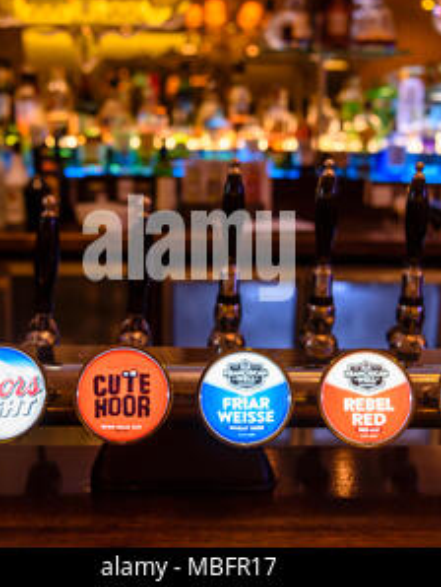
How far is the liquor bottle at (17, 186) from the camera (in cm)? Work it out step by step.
Opposite edges: (16, 146), (16, 227)
Real span ≈ 27.3 cm
Apparent span = 227 − 146 = 81 px
Focal length ≈ 830 px
Distance from the camera = focal length × real span / apparent span = 830 × 27.3 / 81 = 279.7 cm
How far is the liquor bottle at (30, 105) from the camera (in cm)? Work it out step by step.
Opposite edges: (22, 74), (35, 145)
Real span ≈ 28.9 cm
Apparent span = √((35 − 22)² + (145 − 74)²) = 72 px
Distance from the camera = focal length × real span / apparent span = 830 × 28.9 / 72 = 333.2 cm
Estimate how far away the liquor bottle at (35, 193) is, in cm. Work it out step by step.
Opposite edges: (46, 147), (26, 230)
Real span ≈ 29.0 cm
Apparent span = √((46 − 26)² + (230 − 147)²) = 85 px
Distance from the camera = focal length × real span / apparent span = 830 × 29.0 / 85 = 283.2 cm
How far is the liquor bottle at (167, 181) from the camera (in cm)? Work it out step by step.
Opposite edges: (164, 144), (164, 209)
Real span ≈ 23.6 cm
Apparent span = 209 − 144 = 65 px
Distance from the camera = focal length × real span / apparent span = 830 × 23.6 / 65 = 301.4 cm
